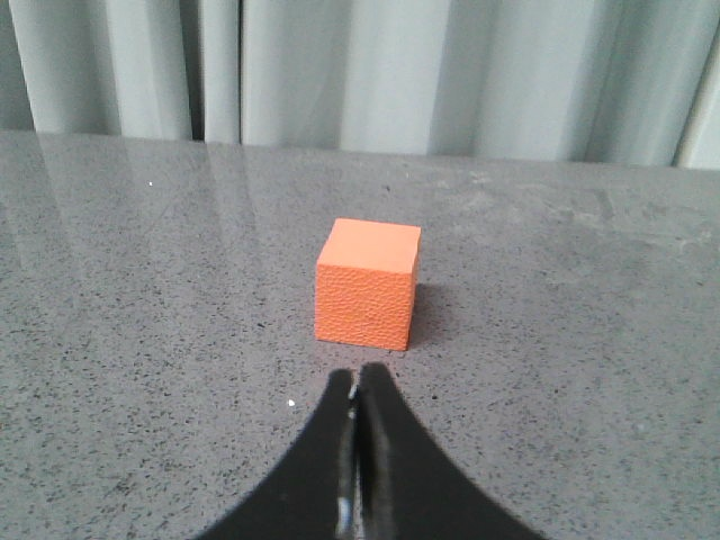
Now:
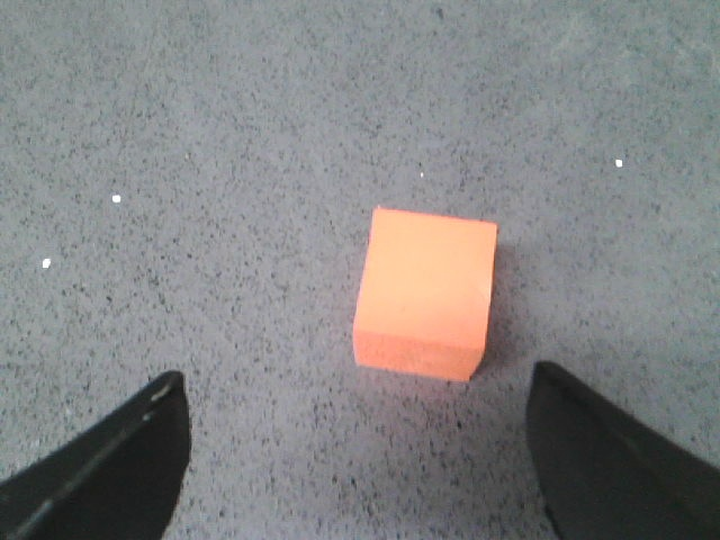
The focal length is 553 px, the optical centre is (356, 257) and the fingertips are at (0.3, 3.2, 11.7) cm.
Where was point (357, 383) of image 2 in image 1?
[315, 349]
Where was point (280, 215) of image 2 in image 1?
[264, 265]
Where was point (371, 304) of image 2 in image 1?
[331, 252]
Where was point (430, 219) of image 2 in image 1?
[374, 223]
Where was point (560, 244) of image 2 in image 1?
[475, 287]
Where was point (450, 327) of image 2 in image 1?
[387, 263]
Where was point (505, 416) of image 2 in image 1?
[435, 371]
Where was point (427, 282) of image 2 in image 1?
[371, 246]
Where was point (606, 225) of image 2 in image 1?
[508, 280]
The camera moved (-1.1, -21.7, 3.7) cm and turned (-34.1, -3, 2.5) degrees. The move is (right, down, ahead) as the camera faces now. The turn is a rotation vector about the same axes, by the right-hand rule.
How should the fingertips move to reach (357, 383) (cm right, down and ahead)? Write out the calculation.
Match in image 1: (315, 349)
Lens distortion: small
Without the rotation = (315, 349) rotated by (34.1, 3, -2.5) degrees = (339, 5)
Disparity in y = 5 - 383 = -378 px
Pixels from centre = 5 - 257 = -252 px
Depth = (focal length · move down - pixels from centre · move ahead) / disparity = (553 · (-21.7) - (-252) · 3.7) / (-378) = (-12000.1 - (-932.4)) / (-378) = -11067.7 / (-378) = 29.3 cm
Right of the camera = (x - centre x) · depth / focal length = (357 - 356) · 29.3 / 553 = 0.1 cm
Down from the camera = (y - centre y) · depth / focal length = (383 - 257) · 29.3 / 553 = 6.7 cm
From the fingertips = (right, down, depth) - fingertips = (0.1, 6.7, 29.3) - (0.3, 3.2, 11.7) = (-0.2, 3.5, 17.6) cm
Would closing now pinch that exact spot? no
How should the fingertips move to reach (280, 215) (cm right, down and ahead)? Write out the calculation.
Match in image 1: (264, 265)
Lens distortion: small
Without the rotation = (264, 265) rotated by (34.1, 3, -2.5) degrees = (272, -100)
Disparity in y = -100 - 215 = -315 px
Pixels from centre = -100 - 257 = -357 px
Depth = (focal length · move down - pixels from centre · move ahead) / disparity = (553 · (-21.7) - (-357) · 3.7) / (-315) = (-12000.1 - (-1320.9)) / (-315) = -10679.2 / (-315) = 33.9 cm
Right of the camera = (x - centre x) · depth / focal length = (280 - 356) · 33.9 / 553 = -4.7 cm
Down from the camera = (y - centre y) · depth / focal length = (215 - 257) · 33.9 / 553 = -2.6 cm
From the fingertips = (right, down, depth) - fingertips = (-4.7, -2.6, 33.9) - (0.3, 3.2, 11.7) = (-5.0, -5.8, 22.2) cm
Would closing now pinch that exact spot? no
